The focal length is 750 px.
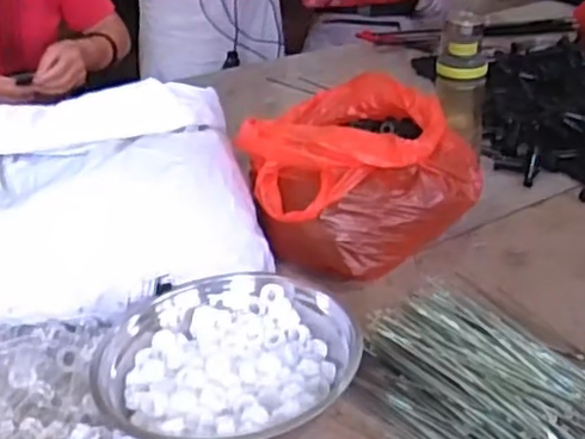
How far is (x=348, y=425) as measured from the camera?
66.1 centimetres

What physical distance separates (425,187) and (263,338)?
260mm

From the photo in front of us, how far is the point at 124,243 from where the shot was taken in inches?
29.18

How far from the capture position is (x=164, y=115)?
854 mm

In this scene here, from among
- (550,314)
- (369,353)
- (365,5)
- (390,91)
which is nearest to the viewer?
(369,353)

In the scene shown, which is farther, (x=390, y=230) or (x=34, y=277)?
(x=390, y=230)

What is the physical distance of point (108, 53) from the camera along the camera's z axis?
1.543m

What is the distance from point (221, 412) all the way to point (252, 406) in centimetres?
2.6

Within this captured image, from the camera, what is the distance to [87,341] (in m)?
0.729

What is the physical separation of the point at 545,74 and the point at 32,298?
3.166 feet

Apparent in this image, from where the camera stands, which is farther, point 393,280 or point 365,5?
point 365,5

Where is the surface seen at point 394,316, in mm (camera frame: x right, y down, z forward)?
(99, 92, 721)

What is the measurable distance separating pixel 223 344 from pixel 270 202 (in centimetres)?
18.9

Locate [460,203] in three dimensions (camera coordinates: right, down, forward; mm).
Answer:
(200, -20, 881)

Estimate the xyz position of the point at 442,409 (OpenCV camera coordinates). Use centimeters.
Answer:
(12.9, 16.2, 64.9)

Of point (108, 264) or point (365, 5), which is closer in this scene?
point (108, 264)

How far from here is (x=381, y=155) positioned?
80.7 cm

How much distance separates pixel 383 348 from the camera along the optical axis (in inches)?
27.83

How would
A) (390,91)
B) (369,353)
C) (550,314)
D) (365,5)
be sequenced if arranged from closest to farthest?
(369,353) → (550,314) → (390,91) → (365,5)

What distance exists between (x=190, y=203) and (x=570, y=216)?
49.5 centimetres

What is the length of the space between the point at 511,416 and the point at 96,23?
1311 mm

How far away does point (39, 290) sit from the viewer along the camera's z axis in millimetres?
739

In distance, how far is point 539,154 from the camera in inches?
42.69
